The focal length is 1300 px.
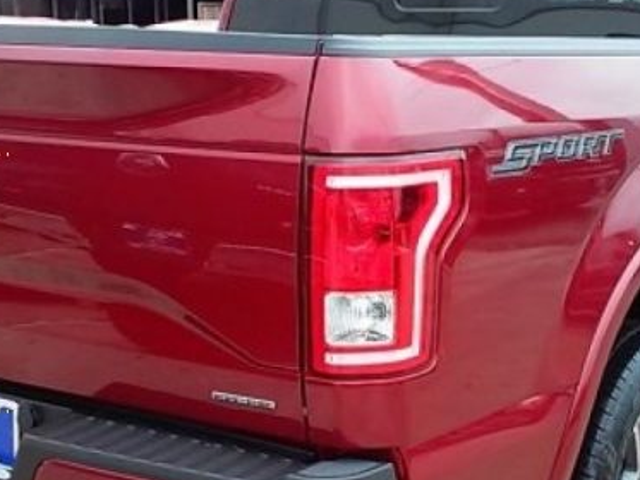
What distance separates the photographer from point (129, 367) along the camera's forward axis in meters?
2.57

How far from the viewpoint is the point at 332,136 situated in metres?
2.25

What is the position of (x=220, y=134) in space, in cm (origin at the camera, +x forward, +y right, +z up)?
(236, -18, 19)

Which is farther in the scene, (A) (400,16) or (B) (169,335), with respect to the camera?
(A) (400,16)

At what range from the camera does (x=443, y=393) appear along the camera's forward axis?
2.42m

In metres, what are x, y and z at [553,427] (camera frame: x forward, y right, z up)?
(2.72, 0.49, -0.39)

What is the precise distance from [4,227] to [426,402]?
940 mm

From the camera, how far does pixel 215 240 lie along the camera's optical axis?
237 centimetres

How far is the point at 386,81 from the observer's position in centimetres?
230

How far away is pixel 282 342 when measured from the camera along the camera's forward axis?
2.34 m

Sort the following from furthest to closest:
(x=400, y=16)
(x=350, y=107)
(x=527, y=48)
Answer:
(x=400, y=16)
(x=527, y=48)
(x=350, y=107)

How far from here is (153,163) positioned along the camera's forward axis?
96.0 inches

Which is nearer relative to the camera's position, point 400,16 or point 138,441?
point 138,441

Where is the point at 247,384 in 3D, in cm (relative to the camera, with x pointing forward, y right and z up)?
(241, -13, -27)

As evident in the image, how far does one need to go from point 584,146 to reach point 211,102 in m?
0.82

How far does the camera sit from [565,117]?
267 cm

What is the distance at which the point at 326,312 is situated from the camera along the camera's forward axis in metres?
2.29

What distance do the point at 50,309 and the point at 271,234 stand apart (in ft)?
1.95

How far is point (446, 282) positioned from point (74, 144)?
2.52ft

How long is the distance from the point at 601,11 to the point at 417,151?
180cm

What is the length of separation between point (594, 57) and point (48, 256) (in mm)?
1228

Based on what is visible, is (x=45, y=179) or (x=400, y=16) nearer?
(x=45, y=179)

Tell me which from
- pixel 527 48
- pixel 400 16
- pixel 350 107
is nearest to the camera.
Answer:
pixel 350 107
